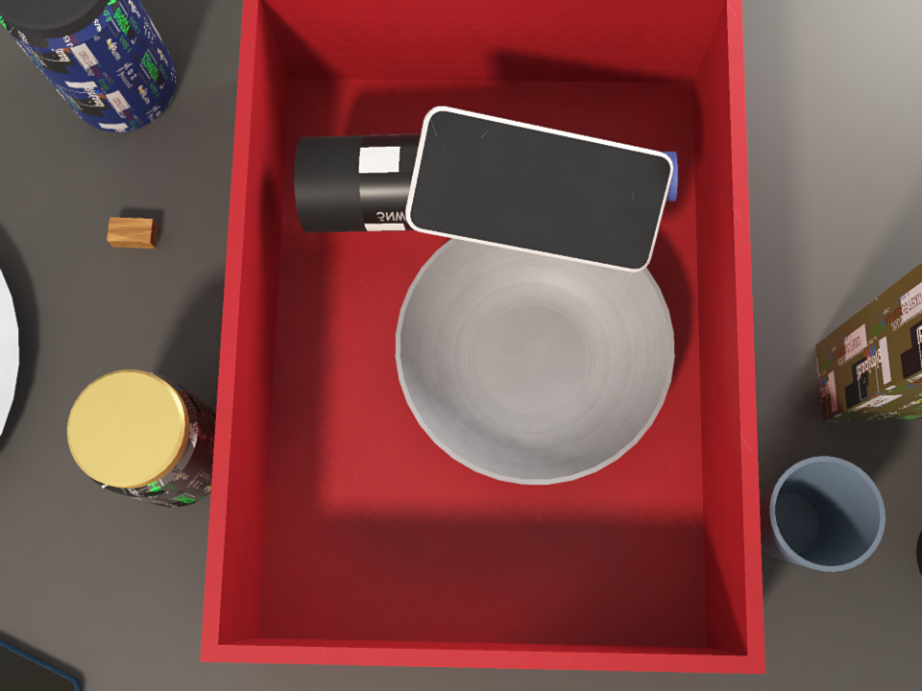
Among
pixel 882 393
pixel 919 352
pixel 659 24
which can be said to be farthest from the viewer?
pixel 659 24

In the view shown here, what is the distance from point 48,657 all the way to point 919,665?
549mm

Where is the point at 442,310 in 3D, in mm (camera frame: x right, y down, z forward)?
(-12, -23, 764)

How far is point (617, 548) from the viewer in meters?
0.746

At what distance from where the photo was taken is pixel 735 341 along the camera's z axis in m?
0.661

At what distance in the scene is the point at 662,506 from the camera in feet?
2.464

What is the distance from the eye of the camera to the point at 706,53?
763mm

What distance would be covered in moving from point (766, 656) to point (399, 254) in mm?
353

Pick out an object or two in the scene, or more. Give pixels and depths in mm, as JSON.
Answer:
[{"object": "block", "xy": [133, 232], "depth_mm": 786}, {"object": "cup", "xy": [822, 515], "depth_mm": 739}]

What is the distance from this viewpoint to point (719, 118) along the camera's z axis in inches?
28.14

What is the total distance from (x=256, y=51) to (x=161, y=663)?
15.23 inches

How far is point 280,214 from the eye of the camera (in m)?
0.793

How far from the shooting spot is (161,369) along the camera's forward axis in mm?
780

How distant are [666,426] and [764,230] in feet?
0.500

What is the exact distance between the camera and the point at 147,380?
0.658m

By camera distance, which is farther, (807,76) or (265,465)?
(807,76)

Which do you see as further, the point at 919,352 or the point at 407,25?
the point at 407,25

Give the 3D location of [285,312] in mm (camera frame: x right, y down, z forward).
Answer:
(-118, -22, 784)
